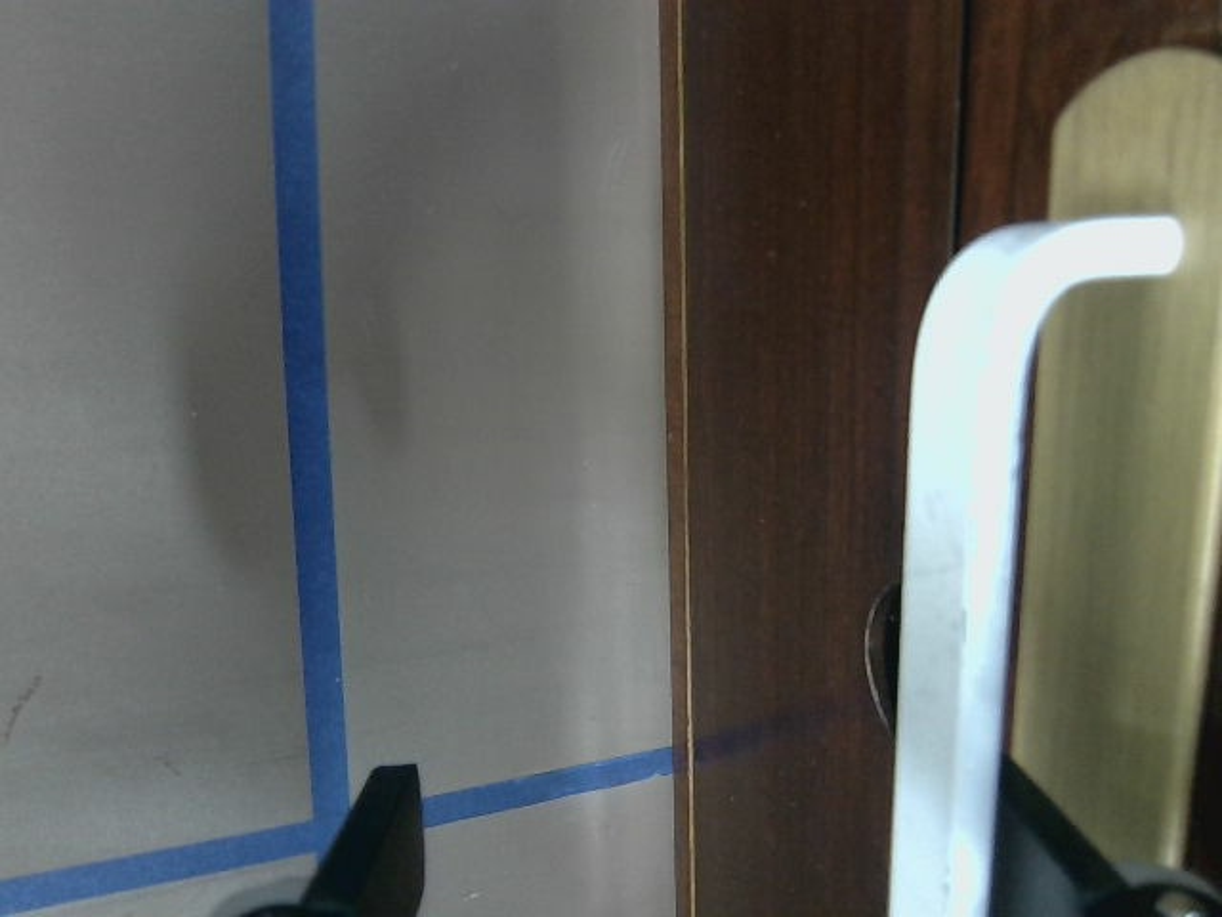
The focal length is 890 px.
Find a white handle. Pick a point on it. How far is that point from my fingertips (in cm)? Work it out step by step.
Where the fingertips would meet: at (684, 779), depth ≈ 16.0 cm
White handle: at (990, 304), depth ≈ 10.8 cm
Ahead = object depth − fingertip depth = 10.8 − 16.0 = -5.2 cm
Right of the fingertips ≈ 3.3 cm
Down from the fingertips ≈ -7.7 cm
Total distance = √(ahead² + right² + down²) = √((-5.2)² + 3.3² + (-7.7)²) = 9.9 cm
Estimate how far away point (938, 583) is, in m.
0.118
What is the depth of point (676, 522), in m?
0.269
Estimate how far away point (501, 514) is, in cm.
25.5
